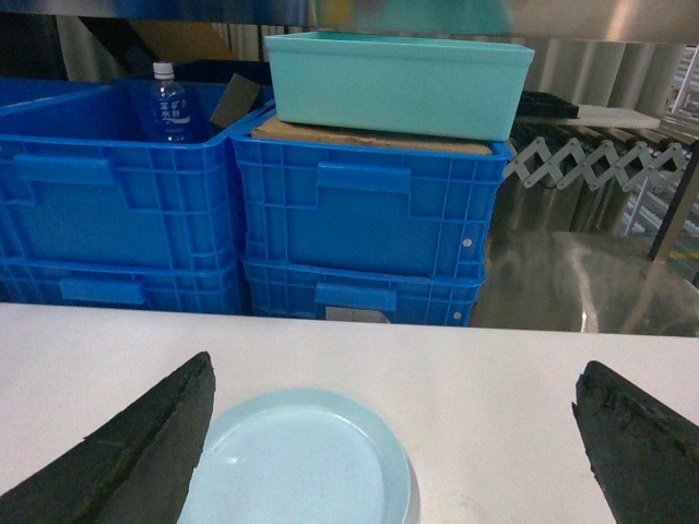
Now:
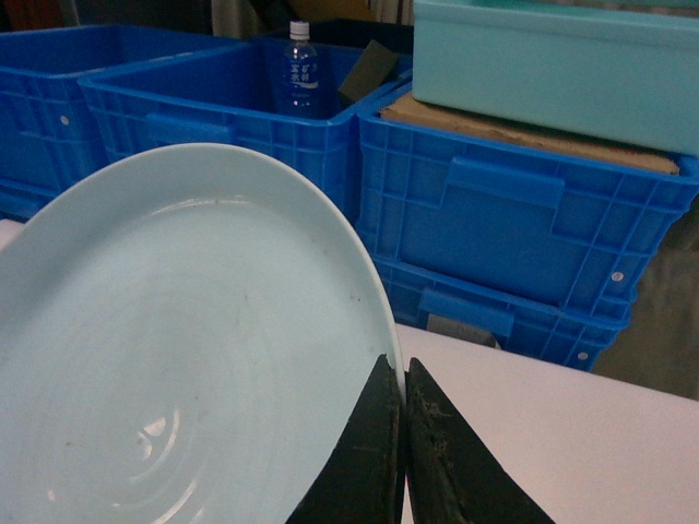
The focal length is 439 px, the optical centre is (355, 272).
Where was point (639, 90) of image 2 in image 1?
[452, 95]
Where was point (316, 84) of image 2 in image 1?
[187, 119]
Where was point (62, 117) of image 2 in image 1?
out of view
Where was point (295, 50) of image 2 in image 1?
[162, 89]
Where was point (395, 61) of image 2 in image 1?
[259, 91]
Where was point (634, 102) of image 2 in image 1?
[451, 104]
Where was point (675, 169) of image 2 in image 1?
[489, 151]
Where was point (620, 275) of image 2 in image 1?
[469, 241]
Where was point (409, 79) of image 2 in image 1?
[273, 105]
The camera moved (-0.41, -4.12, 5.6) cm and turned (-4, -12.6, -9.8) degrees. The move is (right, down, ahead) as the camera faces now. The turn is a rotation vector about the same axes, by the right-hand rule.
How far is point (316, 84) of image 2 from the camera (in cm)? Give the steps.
Match in image 1: (187, 119)
Lens distortion: small
With the camera's turn undone = (187, 119) rotated by (4, 12.6, 9.8) degrees = (317, 75)
Shift in y = 75 - 84 = -9 px, too small to triangulate
Depth by eye: about 72.6 cm
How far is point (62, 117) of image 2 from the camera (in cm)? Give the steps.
Match in image 1: out of view, so can't triangulate
Depth by eye: about 51.4 cm
